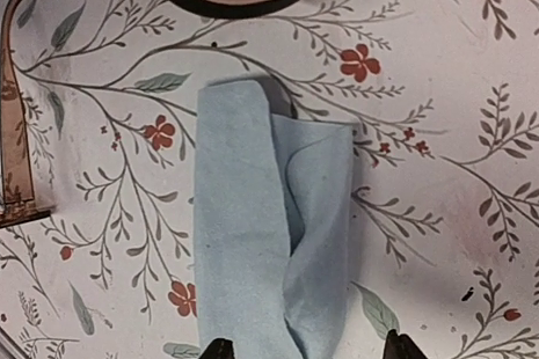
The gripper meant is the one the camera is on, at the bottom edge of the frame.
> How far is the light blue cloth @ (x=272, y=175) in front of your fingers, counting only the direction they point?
Around 64 mm forward.
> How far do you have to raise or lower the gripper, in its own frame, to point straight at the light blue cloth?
Shift 19 mm up to line up.
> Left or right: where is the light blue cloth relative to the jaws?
Left, judging by the image.
